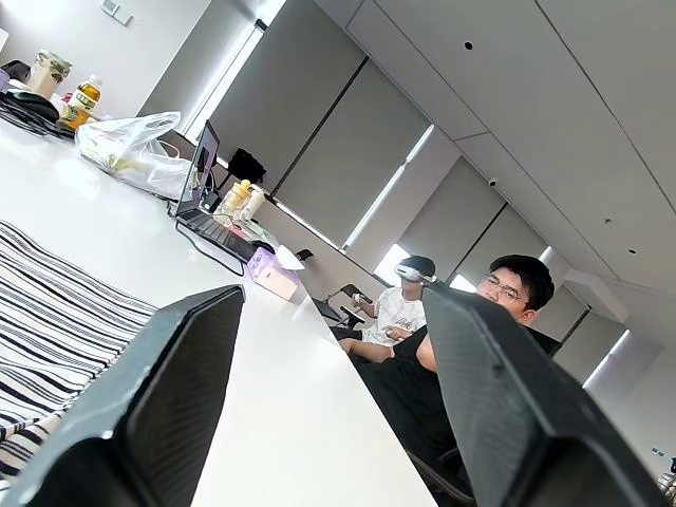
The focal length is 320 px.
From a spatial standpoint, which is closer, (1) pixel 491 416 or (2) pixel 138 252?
(1) pixel 491 416

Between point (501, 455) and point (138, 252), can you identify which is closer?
point (501, 455)

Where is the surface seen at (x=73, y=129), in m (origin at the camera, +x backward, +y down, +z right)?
(-0.849, -0.384, -0.697)

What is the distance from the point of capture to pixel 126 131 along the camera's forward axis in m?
0.757

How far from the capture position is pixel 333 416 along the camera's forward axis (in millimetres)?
406

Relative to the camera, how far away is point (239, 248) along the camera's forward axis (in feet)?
3.008

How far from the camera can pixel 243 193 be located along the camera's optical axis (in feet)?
4.006

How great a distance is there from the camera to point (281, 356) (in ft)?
1.535

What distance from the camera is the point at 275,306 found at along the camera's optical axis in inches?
25.98

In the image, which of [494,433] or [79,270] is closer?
[494,433]

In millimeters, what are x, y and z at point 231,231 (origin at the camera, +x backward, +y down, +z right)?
(-1087, -141, -351)

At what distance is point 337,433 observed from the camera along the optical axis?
0.374 metres

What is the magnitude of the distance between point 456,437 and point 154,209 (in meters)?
0.821

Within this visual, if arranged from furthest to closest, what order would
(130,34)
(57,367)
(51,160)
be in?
(130,34) → (51,160) → (57,367)

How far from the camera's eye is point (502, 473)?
6.1 cm

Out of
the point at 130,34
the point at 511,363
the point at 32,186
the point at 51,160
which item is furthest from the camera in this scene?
the point at 130,34

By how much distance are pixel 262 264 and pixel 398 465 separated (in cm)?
49.0

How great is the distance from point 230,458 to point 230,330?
0.652 feet

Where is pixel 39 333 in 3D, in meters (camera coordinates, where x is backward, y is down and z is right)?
(-0.221, 0.041, -0.205)

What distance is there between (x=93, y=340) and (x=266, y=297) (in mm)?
433

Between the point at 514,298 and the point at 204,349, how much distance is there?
112.8cm

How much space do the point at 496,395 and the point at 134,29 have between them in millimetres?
2753

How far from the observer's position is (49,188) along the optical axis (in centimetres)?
46.8
